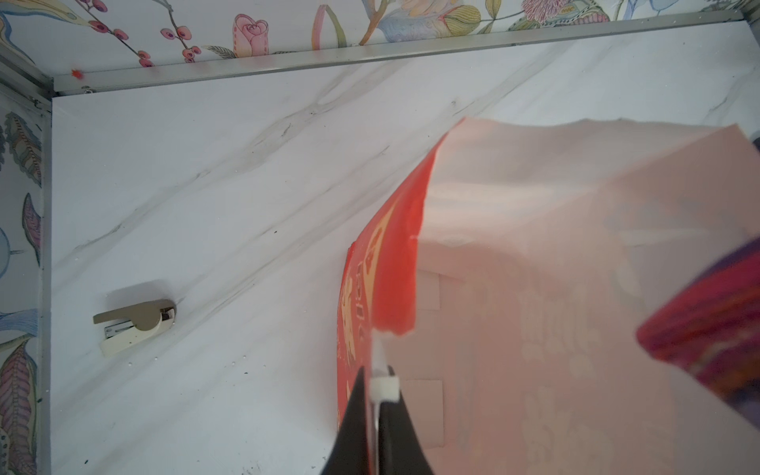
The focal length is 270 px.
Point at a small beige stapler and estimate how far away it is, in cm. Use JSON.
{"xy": [149, 315], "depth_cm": 26.4}
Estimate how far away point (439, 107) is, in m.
0.373
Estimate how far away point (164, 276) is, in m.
0.296
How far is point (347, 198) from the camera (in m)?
0.334
